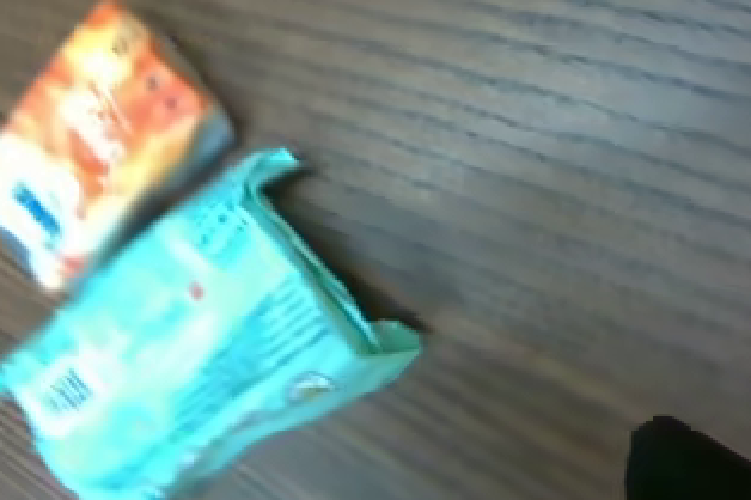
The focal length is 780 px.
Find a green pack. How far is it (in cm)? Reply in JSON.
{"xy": [209, 348], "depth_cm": 20.7}
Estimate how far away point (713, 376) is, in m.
0.20
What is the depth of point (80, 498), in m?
0.25
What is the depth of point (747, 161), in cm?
20.1
